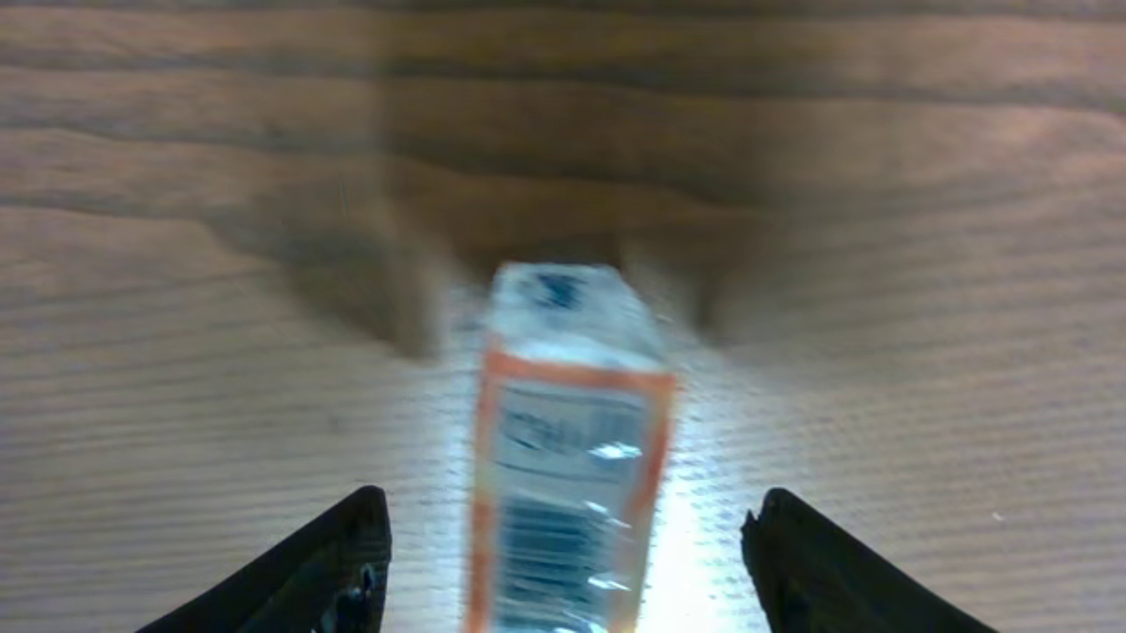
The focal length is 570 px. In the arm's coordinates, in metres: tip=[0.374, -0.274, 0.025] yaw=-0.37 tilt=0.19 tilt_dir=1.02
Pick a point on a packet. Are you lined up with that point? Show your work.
Packet: at (576, 377)
Where the gripper would land: (558, 432)
Error right in the image ~ 0.002 m
Error up in the image ~ 0.023 m
Image right, in the arm's axes = (cos(yaw), sin(yaw)) = (cos(-0.37), sin(-0.37)) = (0.932, -0.362)
Image up, in the arm's axes = (-sin(yaw), cos(yaw)) = (0.362, 0.932)
Move = error right * image right + error up * image up = 0.002 * (0.932, -0.362) + 0.023 * (0.362, 0.932) = (0.010, 0.021) m
Target = tip + move = (0.374, -0.274) + (0.010, 0.021) = (0.384, -0.253) m
Length of the move = sqrt(0.010**2 + 0.021**2) = 0.023 m
Lined up (within 0.02 m)? 0.023 >= 0.02, so no
